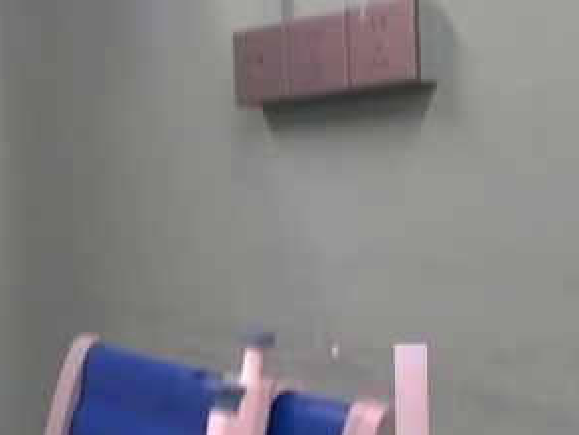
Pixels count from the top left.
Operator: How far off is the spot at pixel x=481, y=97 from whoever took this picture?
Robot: That's 75.2 cm.
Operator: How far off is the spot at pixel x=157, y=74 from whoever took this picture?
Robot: That's 109.9 cm.
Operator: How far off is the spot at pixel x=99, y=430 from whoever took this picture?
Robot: That's 53.7 cm.
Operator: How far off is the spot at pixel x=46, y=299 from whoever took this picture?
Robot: That's 132.4 cm.
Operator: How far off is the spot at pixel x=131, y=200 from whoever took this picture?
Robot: That's 115.1 cm.
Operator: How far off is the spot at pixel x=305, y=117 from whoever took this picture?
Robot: That's 91.4 cm.
